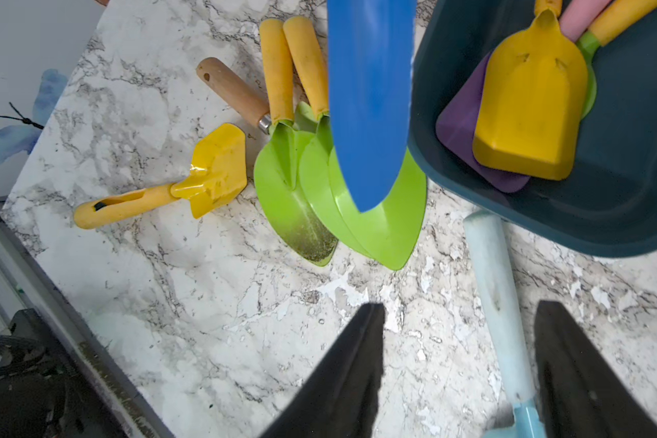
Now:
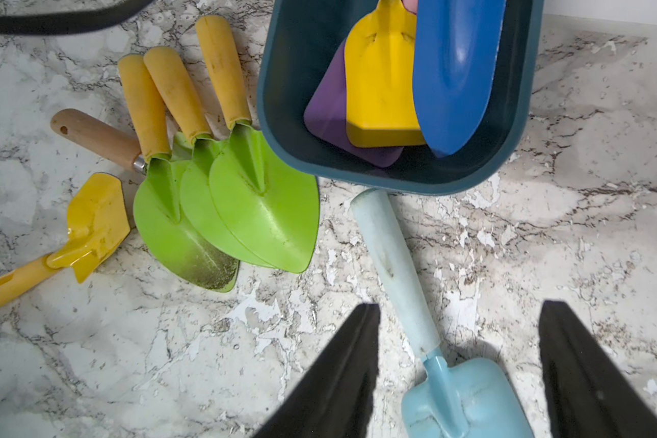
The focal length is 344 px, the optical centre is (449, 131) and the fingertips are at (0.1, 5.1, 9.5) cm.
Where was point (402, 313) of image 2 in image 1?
[502, 350]
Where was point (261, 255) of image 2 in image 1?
[362, 243]
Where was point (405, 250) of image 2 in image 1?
[512, 284]
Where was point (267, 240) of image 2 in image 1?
[372, 231]
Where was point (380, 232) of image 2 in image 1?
[493, 260]
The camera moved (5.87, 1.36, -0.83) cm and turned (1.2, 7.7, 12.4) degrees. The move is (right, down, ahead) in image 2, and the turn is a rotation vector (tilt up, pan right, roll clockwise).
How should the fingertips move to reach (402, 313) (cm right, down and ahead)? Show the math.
Match in image 1: (502, 350)
Lens distortion: small
Corrected for the turn = (502, 350) rotated by (-1.2, -7.7, -12.4) degrees = (502, 344)
Disparity in x = 502 - 402 = 100 px
Pixels from centre = 502 - 449 = 53 px
Depth = (focal length × move right - pixels from centre × move ahead) / disparity = (344 × 5.87 - 53 × (-0.83)) / 100 = (2019.28 - (-43.99)) / 100 = 2063.27 / 100 = 20.6 cm
Right of the camera ≈ -2.8 cm
Down from the camera ≈ 10.2 cm
From the fingertips = (right, down, depth) - fingertips = (-2.8, 10.2, 20.6) - (0.1, 5.1, 9.5) = (-2.9, 5.1, 11.1) cm
If I closed now, would that point be between the fingertips? no
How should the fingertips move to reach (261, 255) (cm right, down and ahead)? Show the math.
Match in image 1: (362, 243)
Lens distortion: small
Corrected for the turn = (362, 243) rotated by (-1.2, -7.7, -12.4) degrees = (339, 278)
Disparity in x = 339 - 261 = 78 px
Pixels from centre = 339 - 449 = -110 px
Depth = (focal length × move right - pixels from centre × move ahead) / disparity = (344 × 5.87 - (-110) × (-0.83)) / 78 = (2019.28 - 91.3) / 78 = 1927.98 / 78 = 24.7 cm
Right of the camera ≈ -13.6 cm
Down from the camera ≈ 8.4 cm
From the fingertips = (right, down, depth) - fingertips = (-13.6, 8.4, 24.7) - (0.1, 5.1, 9.5) = (-13.7, 3.3, 15.2) cm
If I closed now, would that point be between the fingertips? no
